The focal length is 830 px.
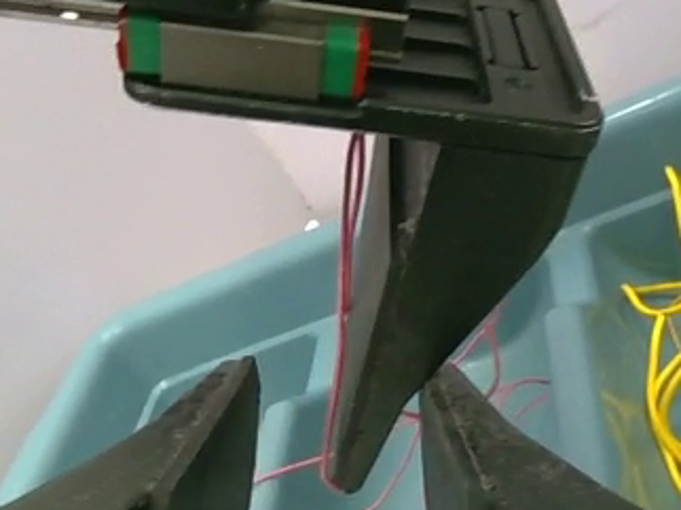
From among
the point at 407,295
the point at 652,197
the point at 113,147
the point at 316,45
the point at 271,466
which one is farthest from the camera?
the point at 113,147

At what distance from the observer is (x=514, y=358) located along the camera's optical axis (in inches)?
15.41

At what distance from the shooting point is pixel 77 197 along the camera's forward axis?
0.487 meters

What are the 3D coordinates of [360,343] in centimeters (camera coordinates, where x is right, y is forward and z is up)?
(0.3, 13.2, -1.4)

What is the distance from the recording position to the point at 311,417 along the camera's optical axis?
1.120 feet

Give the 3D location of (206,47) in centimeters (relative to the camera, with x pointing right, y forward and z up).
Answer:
(-1.5, 9.6, 2.4)

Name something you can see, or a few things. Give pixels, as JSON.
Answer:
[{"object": "red strand", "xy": [354, 219]}]

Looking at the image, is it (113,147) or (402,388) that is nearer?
(402,388)

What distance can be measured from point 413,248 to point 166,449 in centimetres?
4.2

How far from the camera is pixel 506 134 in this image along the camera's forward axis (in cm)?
10.1

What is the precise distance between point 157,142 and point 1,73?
11.2 cm

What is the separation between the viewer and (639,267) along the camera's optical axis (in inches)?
14.24

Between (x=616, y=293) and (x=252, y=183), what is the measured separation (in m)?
0.337

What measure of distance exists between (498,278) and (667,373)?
0.218m

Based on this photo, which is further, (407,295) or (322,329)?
(322,329)

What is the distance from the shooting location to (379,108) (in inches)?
3.89

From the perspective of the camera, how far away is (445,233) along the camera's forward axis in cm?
11.1

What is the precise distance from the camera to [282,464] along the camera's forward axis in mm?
314
